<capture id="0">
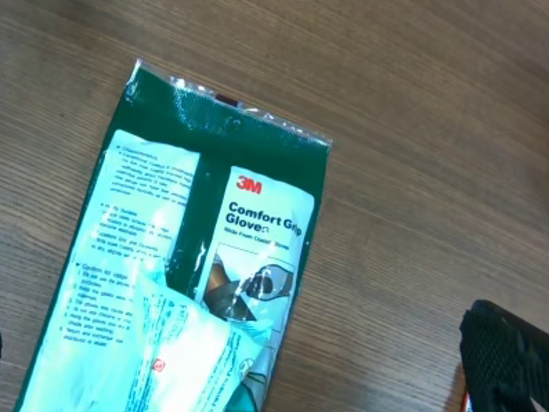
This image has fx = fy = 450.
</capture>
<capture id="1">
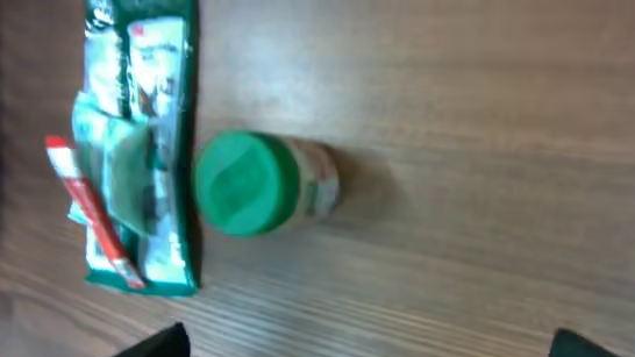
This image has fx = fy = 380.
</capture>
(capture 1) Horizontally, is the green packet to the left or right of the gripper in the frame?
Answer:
Left.
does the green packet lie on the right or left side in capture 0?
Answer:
Left.
